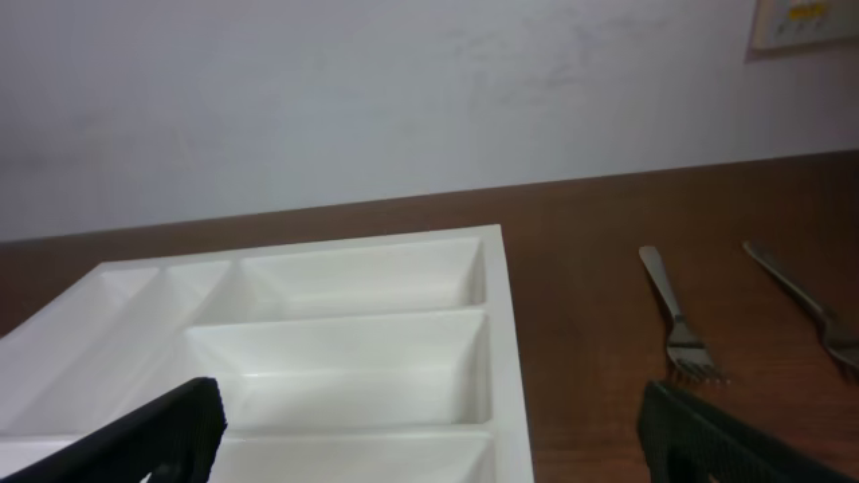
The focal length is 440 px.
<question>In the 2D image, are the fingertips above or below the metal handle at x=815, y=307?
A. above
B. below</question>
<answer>B.</answer>
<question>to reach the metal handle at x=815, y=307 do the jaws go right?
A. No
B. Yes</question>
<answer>B.</answer>
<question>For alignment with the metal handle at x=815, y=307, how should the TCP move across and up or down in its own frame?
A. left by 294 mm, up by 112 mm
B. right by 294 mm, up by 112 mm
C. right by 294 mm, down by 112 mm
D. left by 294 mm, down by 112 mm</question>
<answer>C.</answer>
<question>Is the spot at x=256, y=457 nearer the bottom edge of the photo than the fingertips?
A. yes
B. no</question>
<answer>A.</answer>
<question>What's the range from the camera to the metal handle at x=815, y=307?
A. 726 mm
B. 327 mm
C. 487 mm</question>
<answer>B.</answer>
